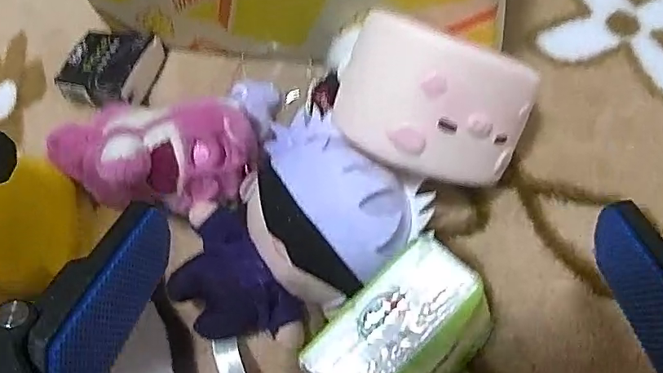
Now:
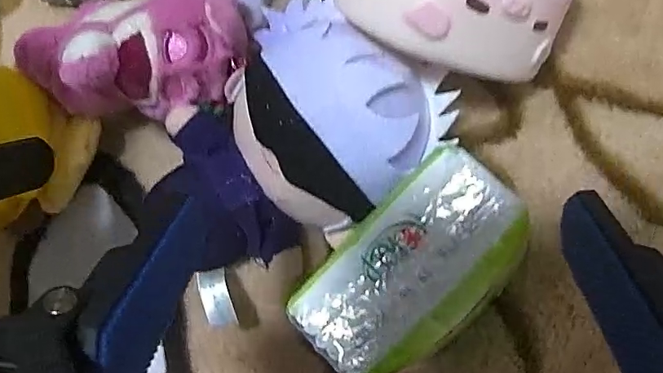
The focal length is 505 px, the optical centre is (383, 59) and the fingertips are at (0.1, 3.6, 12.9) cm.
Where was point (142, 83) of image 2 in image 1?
[170, 182]
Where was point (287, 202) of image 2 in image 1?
[292, 282]
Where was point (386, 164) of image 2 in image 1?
[375, 253]
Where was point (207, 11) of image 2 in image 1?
[225, 124]
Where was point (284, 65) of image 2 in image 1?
[290, 172]
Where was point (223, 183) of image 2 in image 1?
[239, 267]
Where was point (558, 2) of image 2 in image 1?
[515, 120]
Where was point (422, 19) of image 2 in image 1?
[402, 139]
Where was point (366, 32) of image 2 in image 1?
[358, 147]
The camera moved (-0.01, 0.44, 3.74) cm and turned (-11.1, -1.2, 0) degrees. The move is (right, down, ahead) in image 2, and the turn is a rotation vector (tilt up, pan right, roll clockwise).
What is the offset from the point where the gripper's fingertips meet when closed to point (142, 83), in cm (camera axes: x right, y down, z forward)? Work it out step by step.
Same point in image 1: (170, 182)
Lens distortion: significant, but it mostly cancels in the depth
With the camera's turn undone = (170, 182) rotated by (11.1, 1.2, 0) degrees = (188, 81)
Disparity in x = 188 - 142 = 46 px
Pixels from centre = 188 - 383 = -195 px
Depth = (focal length * move right - pixels from centre * move ahead) / disparity = (505 * (-0.01) - (-195) * 3.74) / 46 = (-5.05 - (-729.3)) / 46 = 724.25 / 46 = 15.7 cm
Right of the camera ~ -8.2 cm
Down from the camera ~ 0.8 cm
From the fingertips = (right, down, depth) - fingertips = (-8.2, 0.8, 15.7) - (0.1, 3.6, 12.9) = (-8.3, -2.8, 2.8) cm
Between the fingers? no
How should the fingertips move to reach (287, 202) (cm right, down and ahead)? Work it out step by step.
Same point in image 1: (292, 282)
Lens distortion: too large to triangulate
Depth ~ 15.4 cm
Right of the camera ~ -3.1 cm
Down from the camera ~ 4.5 cm
From the fingertips = (right, down, depth) - fingertips = (-3.1, 4.5, 15.4) - (0.1, 3.6, 12.9) = (-3.2, 0.9, 2.5) cm
Between the fingers? no
